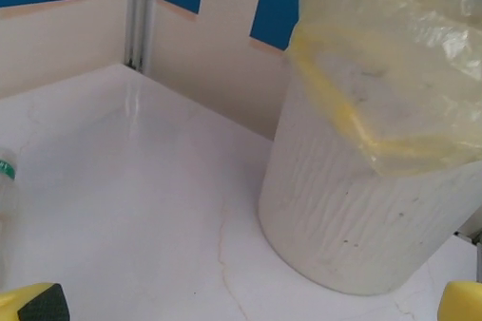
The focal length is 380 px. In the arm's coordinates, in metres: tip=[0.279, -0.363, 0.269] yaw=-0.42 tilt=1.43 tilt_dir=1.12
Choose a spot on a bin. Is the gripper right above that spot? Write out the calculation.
Bin: pixel (359, 211)
Where the gripper would land: below the image
Error right in the image: about 0.133 m
Error up in the image: about 0.204 m
Image right, in the arm's axes = (cos(yaw), sin(yaw)) = (cos(-0.42), sin(-0.42)) = (0.913, -0.408)
Image up, in the arm's axes = (-sin(yaw), cos(yaw)) = (0.408, 0.913)
Move = error right * image right + error up * image up = 0.133 * (0.913, -0.408) + 0.204 * (0.408, 0.913) = (0.205, 0.132) m
New position = tip + move = (0.279, -0.363) + (0.205, 0.132) = (0.484, -0.231) m
Distance to move = sqrt(0.205^2 + 0.132^2) = 0.244 m
Lined up (within 0.02 m)? 0.244 >= 0.02, so no
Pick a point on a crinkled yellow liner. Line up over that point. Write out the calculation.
Crinkled yellow liner: pixel (416, 78)
Where the gripper would land: below the image
Error right in the image: about 0.116 m
Error up in the image: about 0.189 m
Image right, in the arm's axes = (cos(yaw), sin(yaw)) = (cos(-0.42), sin(-0.42)) = (0.913, -0.408)
Image up, in the arm's axes = (-sin(yaw), cos(yaw)) = (0.408, 0.913)
Move = error right * image right + error up * image up = 0.116 * (0.913, -0.408) + 0.189 * (0.408, 0.913) = (0.183, 0.125) m
New position = tip + move = (0.279, -0.363) + (0.183, 0.125) = (0.462, -0.238) m
Distance to move = sqrt(0.183^2 + 0.125^2) = 0.222 m
Lined up before the move (within 0.02 m)? 0.222 >= 0.02, so no
